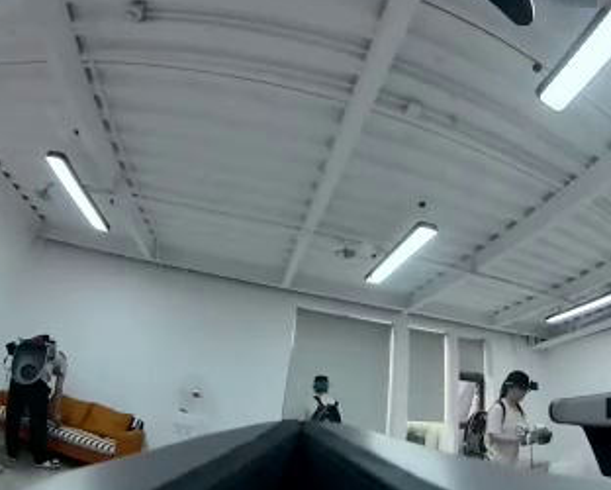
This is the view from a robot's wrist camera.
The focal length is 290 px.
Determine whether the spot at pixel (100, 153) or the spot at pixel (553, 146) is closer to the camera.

the spot at pixel (553, 146)

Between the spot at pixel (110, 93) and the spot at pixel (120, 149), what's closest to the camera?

the spot at pixel (110, 93)

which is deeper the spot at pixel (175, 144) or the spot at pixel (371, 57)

the spot at pixel (175, 144)

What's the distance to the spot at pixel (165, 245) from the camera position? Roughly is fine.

3.8m

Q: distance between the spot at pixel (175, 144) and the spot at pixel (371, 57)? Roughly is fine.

1.6m

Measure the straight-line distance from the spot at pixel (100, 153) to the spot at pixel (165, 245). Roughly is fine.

1.8m

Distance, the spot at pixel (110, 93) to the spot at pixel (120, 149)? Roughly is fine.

0.6m

